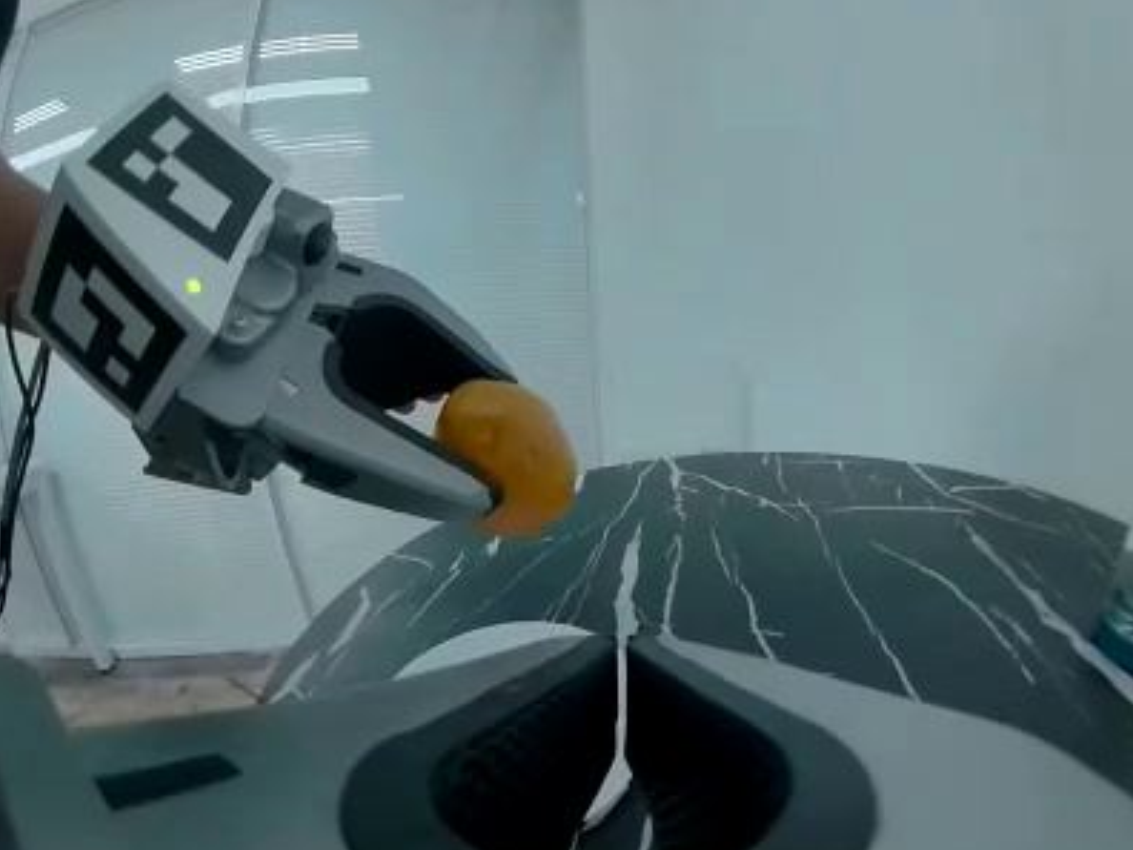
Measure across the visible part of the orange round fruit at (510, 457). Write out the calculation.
Actual size ≈ 7.3 cm
Edges: (474, 381), (545, 528)
Size in the image = √((545 - 474)² + (528 - 381)²) = 163 px
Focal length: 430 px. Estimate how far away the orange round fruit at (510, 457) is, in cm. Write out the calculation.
Distance from the camera = focal length × actual size / size in the image = 430 × 7.3 / 163 = 19.3 cm
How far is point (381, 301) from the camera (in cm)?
17.5
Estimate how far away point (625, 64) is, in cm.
123.3
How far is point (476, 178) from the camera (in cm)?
117.9
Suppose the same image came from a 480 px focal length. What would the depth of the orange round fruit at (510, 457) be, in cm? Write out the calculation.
Distance from the camera = focal length × actual size / size in the image = 480 × 7.3 / 163 = 21.5 cm
